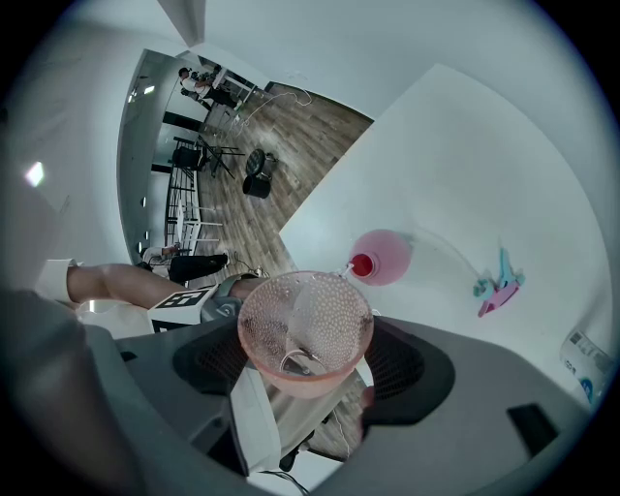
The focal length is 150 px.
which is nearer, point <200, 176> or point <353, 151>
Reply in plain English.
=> For point <200, 176> versus point <353, 151>, closer to the camera is point <353, 151>.
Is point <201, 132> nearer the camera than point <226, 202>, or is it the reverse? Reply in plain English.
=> Of point <201, 132> and point <226, 202>, the shallower in depth is point <226, 202>.
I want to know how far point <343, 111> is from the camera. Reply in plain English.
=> The camera sees point <343, 111> at a depth of 1.09 meters.
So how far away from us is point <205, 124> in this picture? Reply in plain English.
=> From where the picture was taken, point <205, 124> is about 3.84 meters away.
